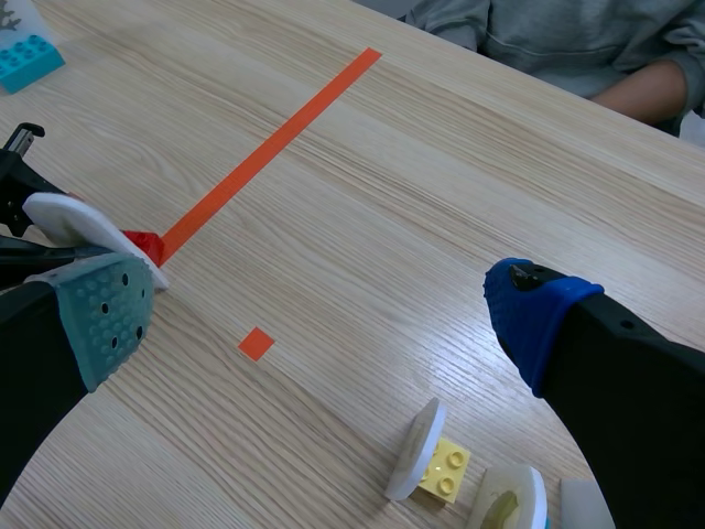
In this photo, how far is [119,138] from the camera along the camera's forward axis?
410 mm

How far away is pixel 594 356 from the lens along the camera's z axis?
0.258 ft

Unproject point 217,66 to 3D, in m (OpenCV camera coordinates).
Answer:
(-0.152, -0.210, 0.459)

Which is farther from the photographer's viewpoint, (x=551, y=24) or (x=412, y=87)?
(x=551, y=24)

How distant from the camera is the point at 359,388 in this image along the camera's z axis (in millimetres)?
303

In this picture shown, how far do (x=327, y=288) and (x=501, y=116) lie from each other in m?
0.253

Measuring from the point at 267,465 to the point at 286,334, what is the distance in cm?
9.0

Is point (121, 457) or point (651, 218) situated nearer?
point (121, 457)

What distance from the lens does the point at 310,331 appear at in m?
0.323

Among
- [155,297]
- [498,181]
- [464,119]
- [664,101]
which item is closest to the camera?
[155,297]

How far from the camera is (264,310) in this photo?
12.98 inches

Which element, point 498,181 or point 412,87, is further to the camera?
point 412,87

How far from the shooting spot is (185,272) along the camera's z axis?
1.125ft

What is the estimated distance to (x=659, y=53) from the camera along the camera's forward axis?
594mm

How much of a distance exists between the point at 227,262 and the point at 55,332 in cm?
26.9

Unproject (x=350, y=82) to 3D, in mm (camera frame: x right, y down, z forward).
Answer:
(-9, -189, 451)

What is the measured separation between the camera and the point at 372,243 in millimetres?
359

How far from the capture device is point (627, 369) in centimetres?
7.1

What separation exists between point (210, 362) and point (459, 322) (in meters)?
0.186

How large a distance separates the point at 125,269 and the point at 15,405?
37 mm

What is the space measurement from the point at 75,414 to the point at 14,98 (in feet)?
1.131

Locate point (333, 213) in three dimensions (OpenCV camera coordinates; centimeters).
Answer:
(-2.2, -4.2, 37.2)

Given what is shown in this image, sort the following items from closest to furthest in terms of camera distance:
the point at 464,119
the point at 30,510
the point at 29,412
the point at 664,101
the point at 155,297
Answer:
the point at 29,412, the point at 30,510, the point at 155,297, the point at 464,119, the point at 664,101
